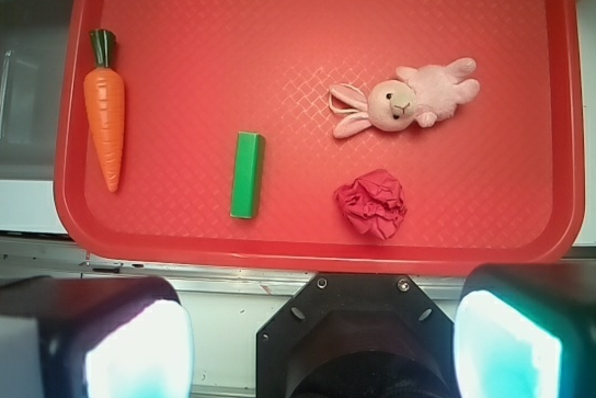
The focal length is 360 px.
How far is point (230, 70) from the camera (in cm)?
29.8
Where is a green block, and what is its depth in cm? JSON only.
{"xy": [248, 175], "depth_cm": 26.7}
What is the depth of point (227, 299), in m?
0.289
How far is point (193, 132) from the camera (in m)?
0.296
